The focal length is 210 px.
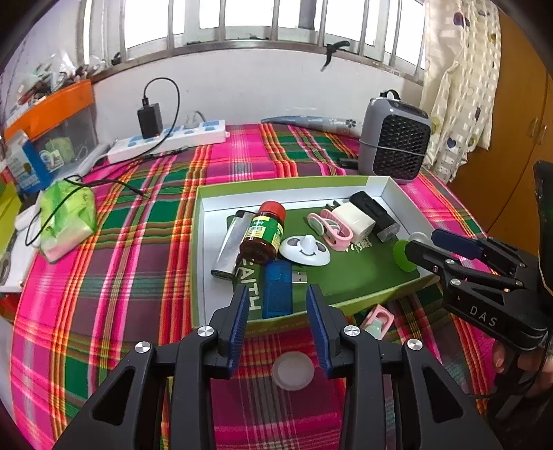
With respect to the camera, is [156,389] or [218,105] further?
[218,105]

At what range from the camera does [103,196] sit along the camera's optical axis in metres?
0.249

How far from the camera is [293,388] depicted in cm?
10.8

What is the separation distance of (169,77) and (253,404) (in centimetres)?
65.8

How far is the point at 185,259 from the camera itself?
18.9 cm

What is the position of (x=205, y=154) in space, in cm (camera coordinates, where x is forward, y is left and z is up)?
(33.3, 12.1, 13.9)

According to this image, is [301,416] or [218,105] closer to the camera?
[301,416]

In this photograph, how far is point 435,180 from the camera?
1.137ft

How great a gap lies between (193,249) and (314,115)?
0.596 m

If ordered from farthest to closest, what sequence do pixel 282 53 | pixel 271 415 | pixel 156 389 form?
pixel 282 53 → pixel 271 415 → pixel 156 389

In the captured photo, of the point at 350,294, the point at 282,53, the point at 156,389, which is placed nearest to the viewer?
the point at 156,389

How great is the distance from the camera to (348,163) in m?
0.322

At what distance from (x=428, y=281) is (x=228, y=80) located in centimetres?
60.5

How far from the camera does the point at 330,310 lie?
9.4 centimetres

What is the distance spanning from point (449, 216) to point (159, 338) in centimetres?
41.5

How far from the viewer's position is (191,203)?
0.788ft

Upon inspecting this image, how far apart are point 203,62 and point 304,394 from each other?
0.658 meters

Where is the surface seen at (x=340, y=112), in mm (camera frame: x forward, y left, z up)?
(583, -210, 397)

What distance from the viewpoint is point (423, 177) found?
345mm

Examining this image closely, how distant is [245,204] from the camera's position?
0.769 ft

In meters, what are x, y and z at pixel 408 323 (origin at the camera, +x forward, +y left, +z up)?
(0.152, -0.119, -0.079)

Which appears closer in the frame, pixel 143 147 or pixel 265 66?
pixel 143 147

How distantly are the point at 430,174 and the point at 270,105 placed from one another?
1.508 feet
